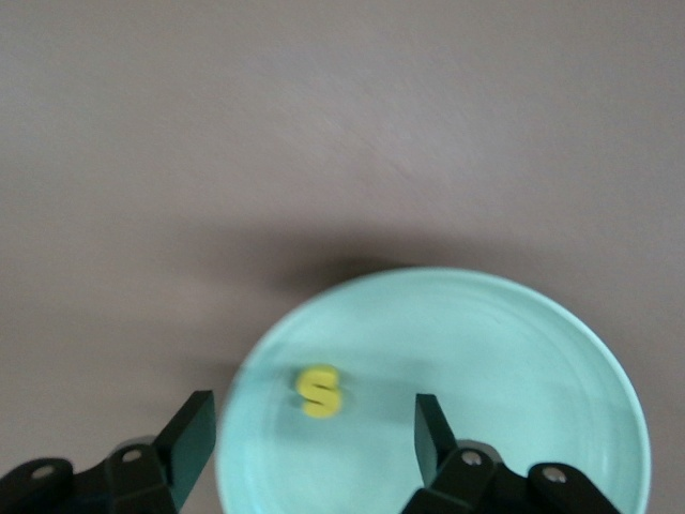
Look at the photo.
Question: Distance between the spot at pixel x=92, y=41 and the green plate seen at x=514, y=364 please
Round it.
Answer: Approximately 26 centimetres.

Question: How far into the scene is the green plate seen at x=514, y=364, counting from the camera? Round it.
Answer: Approximately 20 centimetres.

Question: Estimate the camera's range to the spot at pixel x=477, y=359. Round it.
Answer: Approximately 20 centimetres.

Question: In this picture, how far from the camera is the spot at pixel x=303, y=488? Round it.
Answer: Approximately 22 centimetres.

